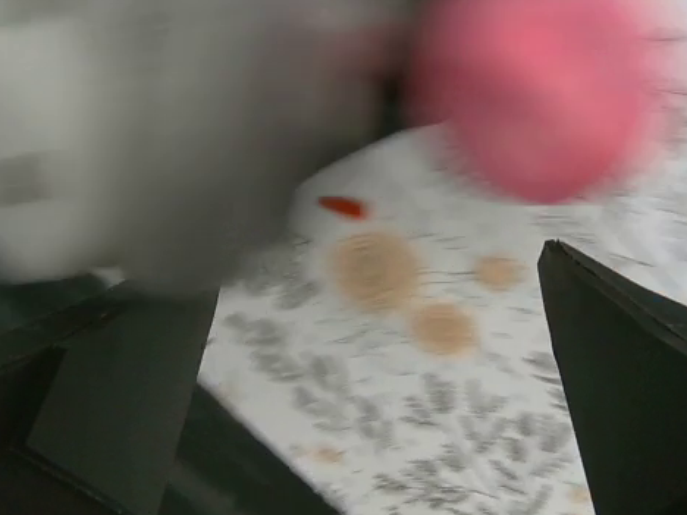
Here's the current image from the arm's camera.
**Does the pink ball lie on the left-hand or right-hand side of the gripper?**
Right.

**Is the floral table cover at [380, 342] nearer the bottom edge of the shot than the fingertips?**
Yes.

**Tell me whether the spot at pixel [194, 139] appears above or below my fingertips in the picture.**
Above.

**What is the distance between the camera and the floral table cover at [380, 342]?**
~27.0cm.

